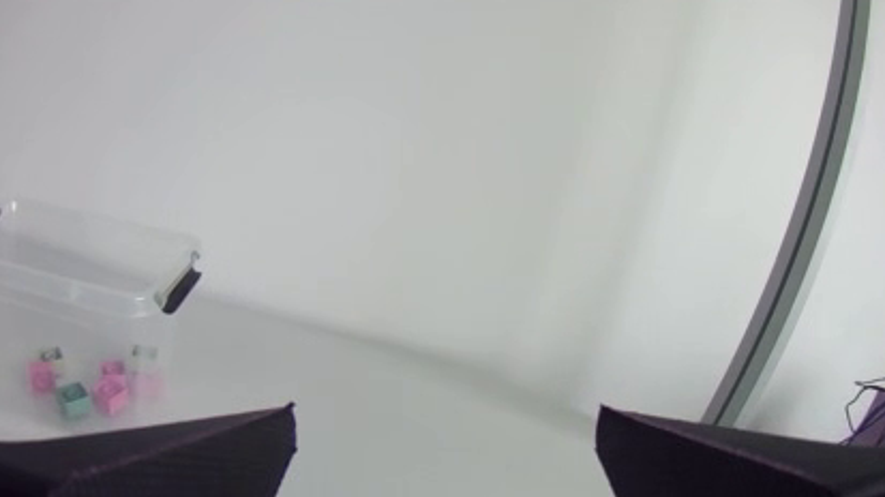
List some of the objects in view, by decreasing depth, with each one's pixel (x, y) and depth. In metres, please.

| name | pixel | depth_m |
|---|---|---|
| pink cube | [142, 384] | 0.390 |
| pink cube | [110, 393] | 0.354 |
| teal cube | [73, 401] | 0.344 |
| pink cube | [41, 373] | 0.325 |

